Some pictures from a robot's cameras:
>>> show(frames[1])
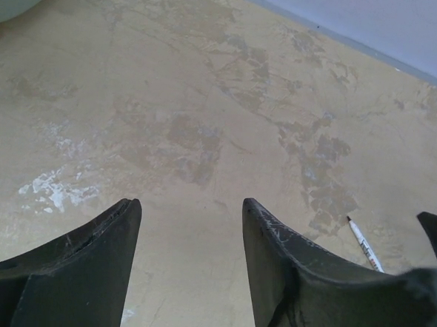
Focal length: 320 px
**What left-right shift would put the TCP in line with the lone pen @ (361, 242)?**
Right 23.1 centimeters.

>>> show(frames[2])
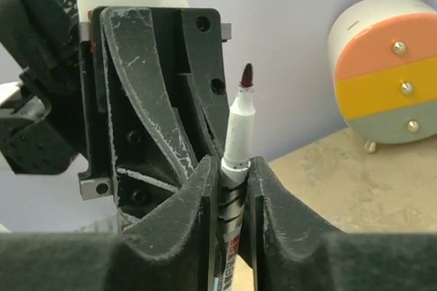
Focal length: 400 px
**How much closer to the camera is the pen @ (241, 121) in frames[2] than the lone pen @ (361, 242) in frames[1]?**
33.3 centimeters.

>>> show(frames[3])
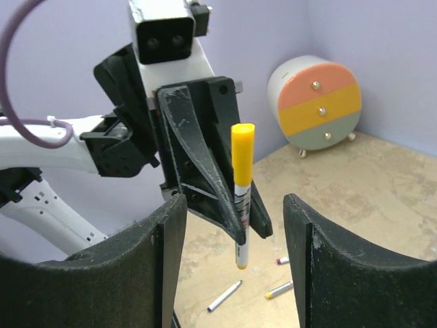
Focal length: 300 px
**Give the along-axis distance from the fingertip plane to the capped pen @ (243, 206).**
1.9 centimeters.

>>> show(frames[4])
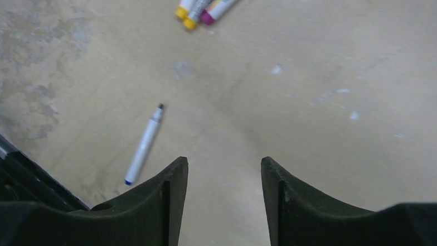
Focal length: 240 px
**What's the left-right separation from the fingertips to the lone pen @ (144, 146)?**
Left 7.6 centimeters.

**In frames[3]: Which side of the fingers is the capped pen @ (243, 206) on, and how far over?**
Right 0.5 centimeters.

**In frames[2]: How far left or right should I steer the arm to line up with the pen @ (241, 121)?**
Right 0.3 centimeters.

